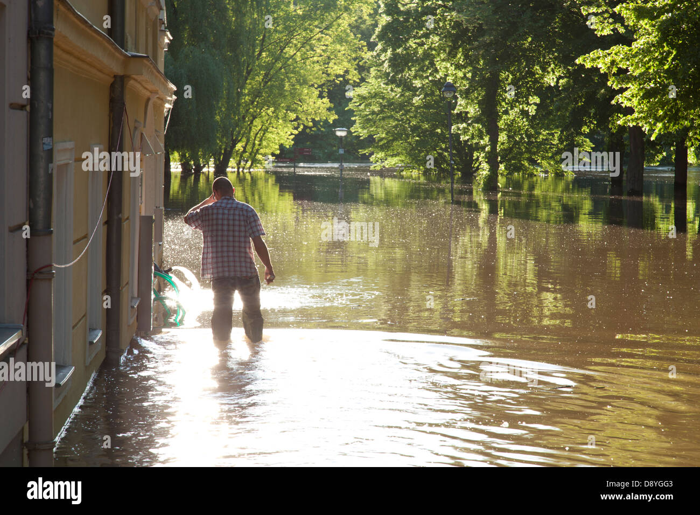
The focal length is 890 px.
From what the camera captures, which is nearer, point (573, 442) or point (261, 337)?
point (573, 442)

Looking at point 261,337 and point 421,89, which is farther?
point 421,89

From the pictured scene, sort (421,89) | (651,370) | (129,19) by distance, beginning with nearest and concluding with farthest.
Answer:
(651,370) → (129,19) → (421,89)

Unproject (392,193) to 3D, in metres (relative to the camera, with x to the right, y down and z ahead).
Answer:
(1.73, -2.61, 36.25)

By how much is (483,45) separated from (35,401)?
106 ft

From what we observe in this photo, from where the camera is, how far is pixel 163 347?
852 centimetres

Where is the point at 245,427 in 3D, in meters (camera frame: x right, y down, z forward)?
(-0.68, 1.11, 5.77)

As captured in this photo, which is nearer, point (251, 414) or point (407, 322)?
point (251, 414)

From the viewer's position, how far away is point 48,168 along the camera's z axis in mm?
4512

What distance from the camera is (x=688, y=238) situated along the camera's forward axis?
19.4 m

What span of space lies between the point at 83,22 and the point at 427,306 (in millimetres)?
6703

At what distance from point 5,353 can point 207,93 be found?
27.3 m

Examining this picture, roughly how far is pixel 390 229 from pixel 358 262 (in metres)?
5.89

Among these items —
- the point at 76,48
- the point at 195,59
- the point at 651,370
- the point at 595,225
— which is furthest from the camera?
the point at 195,59

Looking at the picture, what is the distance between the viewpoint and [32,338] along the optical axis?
454 centimetres

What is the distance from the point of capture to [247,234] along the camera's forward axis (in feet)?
27.3

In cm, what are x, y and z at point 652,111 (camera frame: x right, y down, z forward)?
(703, -338, 2059)

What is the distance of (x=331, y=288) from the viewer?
1258 centimetres

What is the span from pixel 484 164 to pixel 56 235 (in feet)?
115

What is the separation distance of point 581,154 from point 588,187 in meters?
33.4

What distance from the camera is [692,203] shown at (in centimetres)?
3122

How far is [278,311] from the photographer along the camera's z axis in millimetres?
10906
